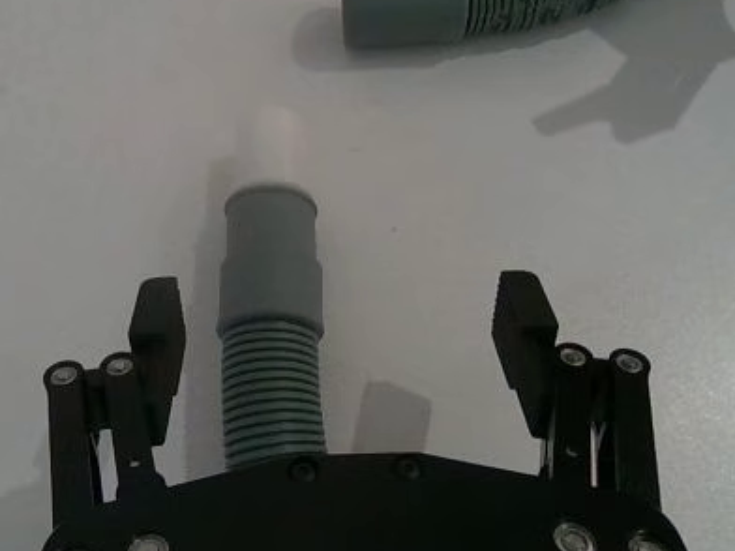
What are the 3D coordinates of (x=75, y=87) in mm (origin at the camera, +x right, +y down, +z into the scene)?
(-116, -75, 280)

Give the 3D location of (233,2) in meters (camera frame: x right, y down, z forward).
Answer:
(-0.056, -0.114, 0.297)

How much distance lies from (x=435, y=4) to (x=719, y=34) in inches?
4.30

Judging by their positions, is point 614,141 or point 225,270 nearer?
point 225,270

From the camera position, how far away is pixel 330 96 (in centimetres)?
27.3

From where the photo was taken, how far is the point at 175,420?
22.3cm

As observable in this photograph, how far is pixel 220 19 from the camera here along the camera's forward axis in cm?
29.3

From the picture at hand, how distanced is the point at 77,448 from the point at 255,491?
4.1cm

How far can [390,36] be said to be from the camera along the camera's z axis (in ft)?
0.89

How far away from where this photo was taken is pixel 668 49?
0.906 feet

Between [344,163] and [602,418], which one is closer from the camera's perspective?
[602,418]

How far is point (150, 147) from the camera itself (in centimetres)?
26.6

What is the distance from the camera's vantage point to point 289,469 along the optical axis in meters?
0.11

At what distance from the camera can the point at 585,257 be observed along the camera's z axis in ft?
0.79

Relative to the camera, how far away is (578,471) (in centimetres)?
13.0

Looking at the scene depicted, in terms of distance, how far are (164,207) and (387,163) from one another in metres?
0.08

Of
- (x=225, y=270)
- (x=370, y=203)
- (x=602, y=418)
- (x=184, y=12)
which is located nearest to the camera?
(x=602, y=418)

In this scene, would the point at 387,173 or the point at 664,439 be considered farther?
the point at 387,173

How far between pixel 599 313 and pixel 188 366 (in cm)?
12.8

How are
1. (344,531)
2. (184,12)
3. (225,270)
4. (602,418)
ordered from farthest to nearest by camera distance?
(184,12)
(225,270)
(602,418)
(344,531)

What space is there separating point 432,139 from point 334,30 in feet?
0.21

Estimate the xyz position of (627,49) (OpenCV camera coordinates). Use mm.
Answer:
(97, -85, 277)

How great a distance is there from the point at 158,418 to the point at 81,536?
1.72 inches
